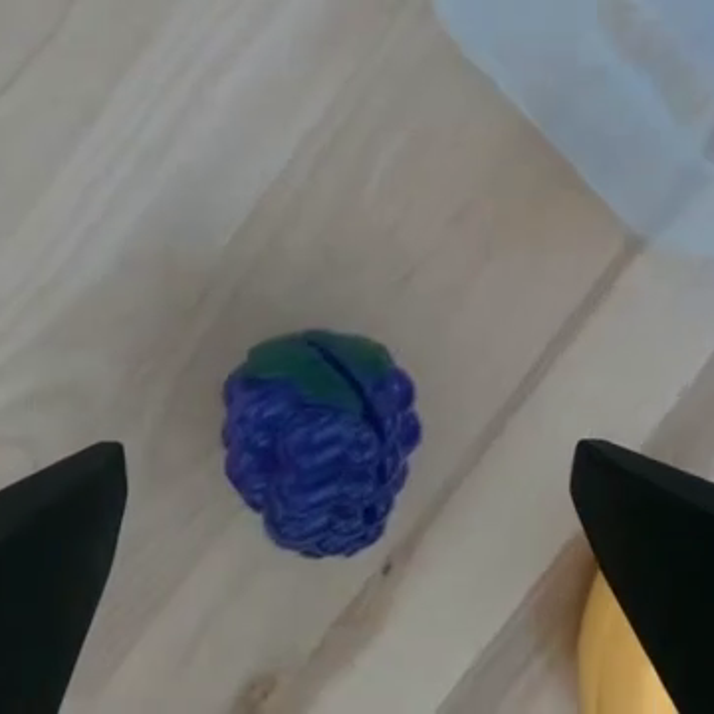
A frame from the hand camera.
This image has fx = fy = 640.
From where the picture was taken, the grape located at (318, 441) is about 143 mm away.
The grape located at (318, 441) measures 47 mm across.
